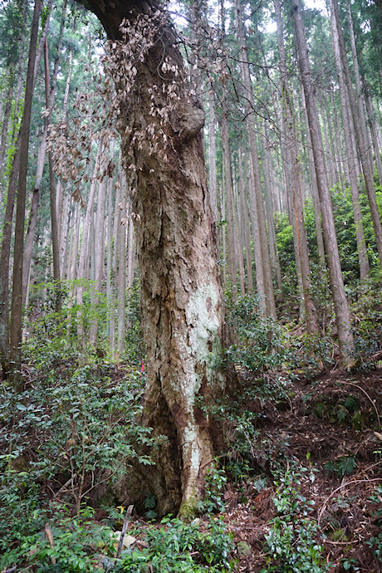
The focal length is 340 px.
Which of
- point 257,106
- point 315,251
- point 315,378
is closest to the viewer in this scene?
point 257,106

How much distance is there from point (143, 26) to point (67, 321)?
4.80 metres

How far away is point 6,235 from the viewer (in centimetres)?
652

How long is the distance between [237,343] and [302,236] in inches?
177

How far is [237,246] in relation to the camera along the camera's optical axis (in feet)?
66.8

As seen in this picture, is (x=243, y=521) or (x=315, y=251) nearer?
(x=243, y=521)

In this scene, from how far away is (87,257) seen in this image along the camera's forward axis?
19.4 m

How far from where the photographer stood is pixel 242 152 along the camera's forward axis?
21.2 metres

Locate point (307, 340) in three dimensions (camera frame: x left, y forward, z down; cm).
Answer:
(-196, 569, 91)

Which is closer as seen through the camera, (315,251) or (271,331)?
(271,331)

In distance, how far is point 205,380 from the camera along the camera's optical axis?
152 inches

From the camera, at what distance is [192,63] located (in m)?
3.97

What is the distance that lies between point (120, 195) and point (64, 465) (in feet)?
51.5

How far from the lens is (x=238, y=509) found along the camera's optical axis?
130 inches

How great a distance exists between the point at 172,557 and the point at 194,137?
165 inches

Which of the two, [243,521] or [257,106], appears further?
[257,106]

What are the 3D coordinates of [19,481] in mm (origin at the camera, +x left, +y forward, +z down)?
(1499, 2959, 1703)

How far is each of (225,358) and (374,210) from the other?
19.8ft

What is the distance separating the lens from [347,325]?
5.40 meters

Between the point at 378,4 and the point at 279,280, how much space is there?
13.3 metres

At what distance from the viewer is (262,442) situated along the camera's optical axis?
12.6ft

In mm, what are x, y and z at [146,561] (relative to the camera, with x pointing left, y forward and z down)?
(304, 2318, 1886)

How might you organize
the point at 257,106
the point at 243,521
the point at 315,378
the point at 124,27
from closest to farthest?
the point at 243,521 < the point at 124,27 < the point at 257,106 < the point at 315,378
